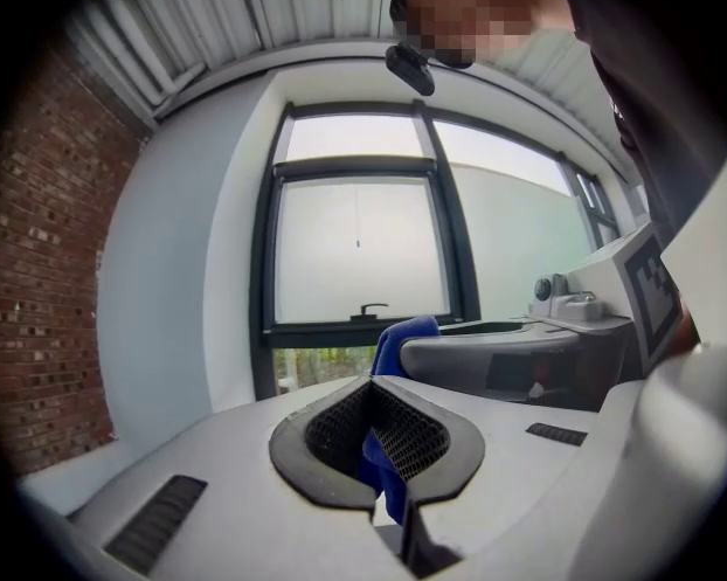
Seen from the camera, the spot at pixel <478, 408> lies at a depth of 61 mm.
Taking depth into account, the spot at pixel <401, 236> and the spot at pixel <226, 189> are 754 mm apart.
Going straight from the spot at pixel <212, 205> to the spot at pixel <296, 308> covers 527 mm.
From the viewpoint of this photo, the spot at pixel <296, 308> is 773 mm away.
